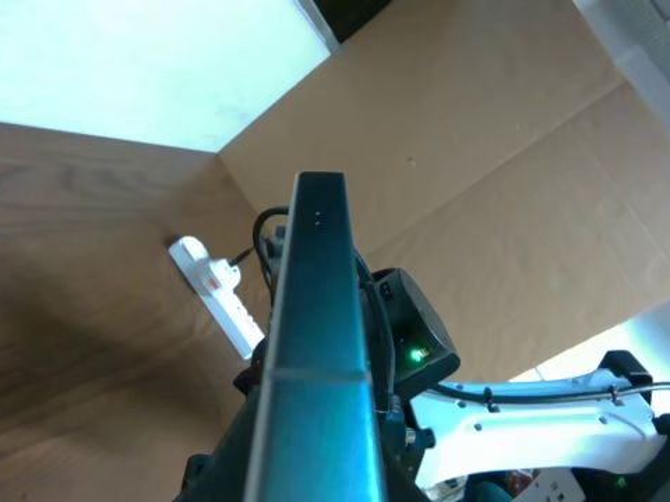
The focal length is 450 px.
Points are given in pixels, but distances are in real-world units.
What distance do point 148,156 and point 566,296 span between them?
866mm

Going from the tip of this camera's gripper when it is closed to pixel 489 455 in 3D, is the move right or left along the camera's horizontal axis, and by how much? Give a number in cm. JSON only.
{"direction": "right", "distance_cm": 11.1}

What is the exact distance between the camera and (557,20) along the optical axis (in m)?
0.876

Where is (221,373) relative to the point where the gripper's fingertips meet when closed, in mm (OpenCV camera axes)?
(-149, 132, 514)

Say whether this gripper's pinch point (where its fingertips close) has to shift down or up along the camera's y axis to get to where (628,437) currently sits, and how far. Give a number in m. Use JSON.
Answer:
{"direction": "down", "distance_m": 0.094}

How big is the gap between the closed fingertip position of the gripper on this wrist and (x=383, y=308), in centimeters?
16.0

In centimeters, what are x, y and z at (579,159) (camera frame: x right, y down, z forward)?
(47.7, -17.9, 91.2)

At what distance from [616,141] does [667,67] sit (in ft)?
9.063

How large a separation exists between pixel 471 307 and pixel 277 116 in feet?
1.993

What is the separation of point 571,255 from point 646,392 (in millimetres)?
645

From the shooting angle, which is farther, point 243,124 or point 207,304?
point 243,124

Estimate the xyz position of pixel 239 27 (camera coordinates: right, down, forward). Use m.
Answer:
(-0.145, -0.337, 0.672)

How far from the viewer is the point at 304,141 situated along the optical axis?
1.026m

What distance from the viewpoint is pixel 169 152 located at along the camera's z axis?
0.877m

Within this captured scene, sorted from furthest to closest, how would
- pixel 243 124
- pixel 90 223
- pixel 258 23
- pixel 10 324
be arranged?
pixel 243 124
pixel 258 23
pixel 90 223
pixel 10 324

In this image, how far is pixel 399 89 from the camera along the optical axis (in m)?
0.961

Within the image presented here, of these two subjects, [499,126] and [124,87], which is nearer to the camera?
[124,87]

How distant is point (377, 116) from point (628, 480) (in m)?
0.793

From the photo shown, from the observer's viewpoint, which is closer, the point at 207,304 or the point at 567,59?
the point at 207,304

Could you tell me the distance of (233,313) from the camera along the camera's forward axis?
67.7 cm

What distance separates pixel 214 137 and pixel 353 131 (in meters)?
0.307

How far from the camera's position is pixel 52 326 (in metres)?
0.416

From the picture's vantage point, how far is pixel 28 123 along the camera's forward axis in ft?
1.814

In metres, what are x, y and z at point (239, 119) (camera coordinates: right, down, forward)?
(-0.212, -0.291, 0.990)

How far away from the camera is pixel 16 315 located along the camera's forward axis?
0.390 metres

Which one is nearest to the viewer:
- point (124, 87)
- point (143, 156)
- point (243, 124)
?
point (124, 87)

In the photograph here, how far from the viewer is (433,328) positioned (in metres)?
0.255
